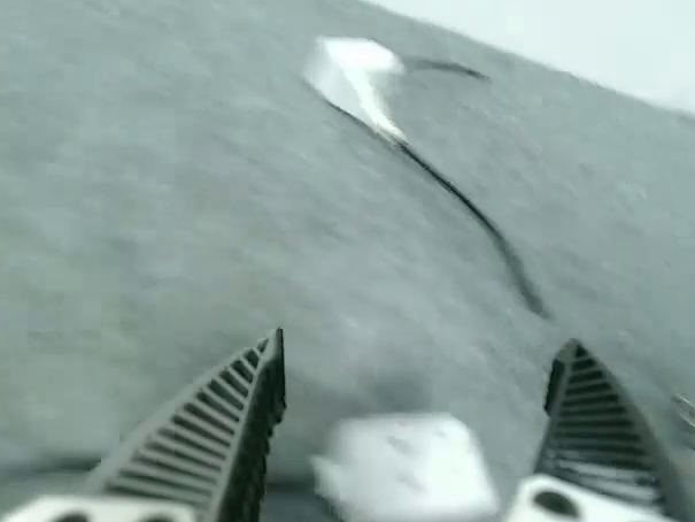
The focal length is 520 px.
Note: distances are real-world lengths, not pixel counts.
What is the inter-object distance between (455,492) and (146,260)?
0.457 ft

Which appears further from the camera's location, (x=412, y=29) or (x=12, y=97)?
(x=412, y=29)

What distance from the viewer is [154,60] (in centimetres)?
26.9

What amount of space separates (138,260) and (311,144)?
124mm

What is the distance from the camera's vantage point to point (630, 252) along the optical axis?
1.218 feet

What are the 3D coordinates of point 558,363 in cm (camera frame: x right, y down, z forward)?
(4.3, 2.1, 10.7)

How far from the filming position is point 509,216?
330mm

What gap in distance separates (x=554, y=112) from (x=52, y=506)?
48.1 cm

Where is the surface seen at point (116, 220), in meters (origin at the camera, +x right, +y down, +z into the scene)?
(-0.091, -0.016, 0.202)

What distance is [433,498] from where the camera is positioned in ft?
0.56

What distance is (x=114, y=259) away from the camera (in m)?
0.19

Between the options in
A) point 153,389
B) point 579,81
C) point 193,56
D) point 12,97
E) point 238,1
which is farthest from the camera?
point 579,81

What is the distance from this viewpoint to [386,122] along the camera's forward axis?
299 mm

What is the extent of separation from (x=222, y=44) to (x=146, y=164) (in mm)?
117

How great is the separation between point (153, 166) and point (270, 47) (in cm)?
14.0

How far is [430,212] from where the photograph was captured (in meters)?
0.29

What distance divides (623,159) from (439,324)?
32.6 cm

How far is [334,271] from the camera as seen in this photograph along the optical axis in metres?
0.24

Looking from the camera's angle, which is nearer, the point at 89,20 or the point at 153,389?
the point at 153,389

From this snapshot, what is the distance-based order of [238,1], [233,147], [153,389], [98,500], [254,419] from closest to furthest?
[98,500]
[254,419]
[153,389]
[233,147]
[238,1]

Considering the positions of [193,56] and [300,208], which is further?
[193,56]

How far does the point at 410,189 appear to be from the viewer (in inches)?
11.84

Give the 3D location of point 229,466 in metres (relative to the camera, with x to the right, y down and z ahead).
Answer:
(-0.019, 0.033, 0.082)
